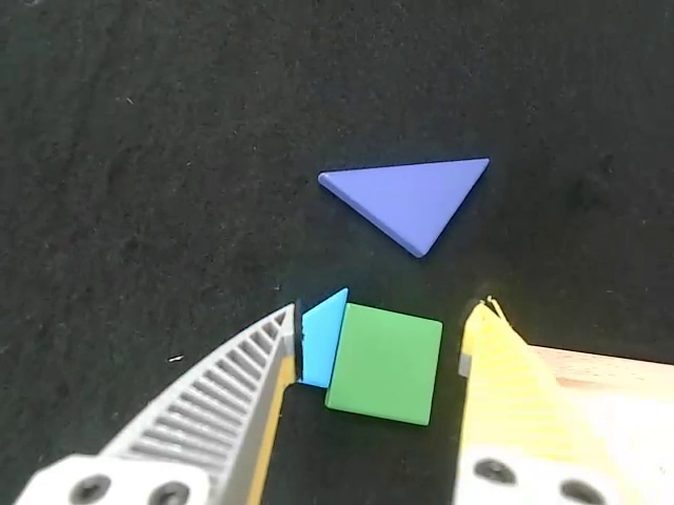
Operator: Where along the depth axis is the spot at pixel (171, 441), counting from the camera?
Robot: About 0.084 metres.
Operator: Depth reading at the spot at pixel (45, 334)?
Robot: It's about 0.153 metres away.
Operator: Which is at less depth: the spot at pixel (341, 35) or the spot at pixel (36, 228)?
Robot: That's the spot at pixel (36, 228).
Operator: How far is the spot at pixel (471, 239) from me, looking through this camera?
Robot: It's 0.180 metres away.
